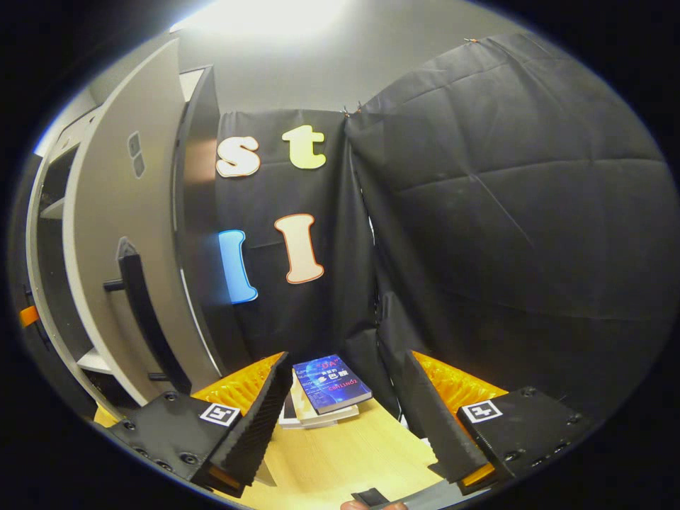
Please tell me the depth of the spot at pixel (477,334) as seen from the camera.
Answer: ~53.8 centimetres.
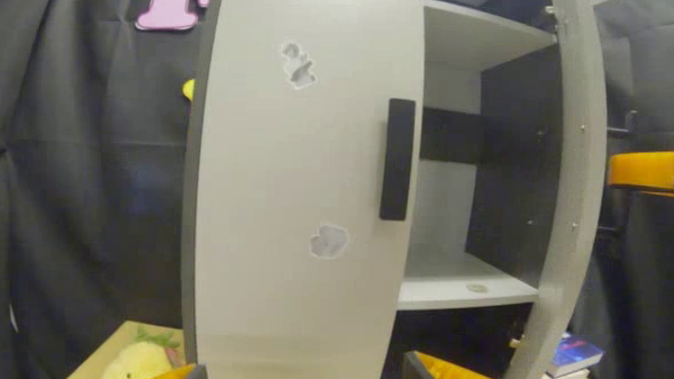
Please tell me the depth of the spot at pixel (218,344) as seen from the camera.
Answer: ~43.3 centimetres.
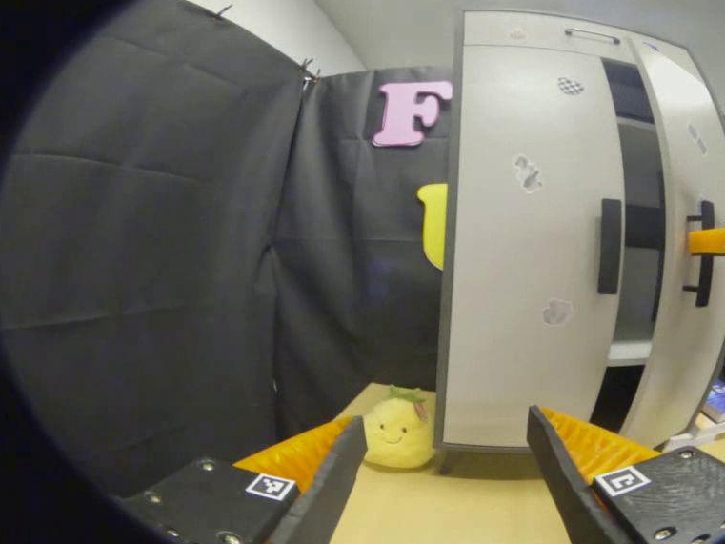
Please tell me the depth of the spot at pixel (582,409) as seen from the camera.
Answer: ~36.4 centimetres.
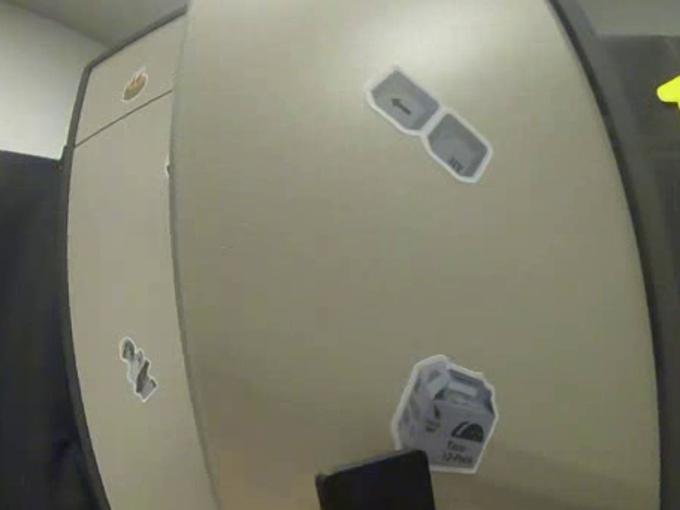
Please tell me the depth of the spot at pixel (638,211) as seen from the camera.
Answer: ~23.7 centimetres.
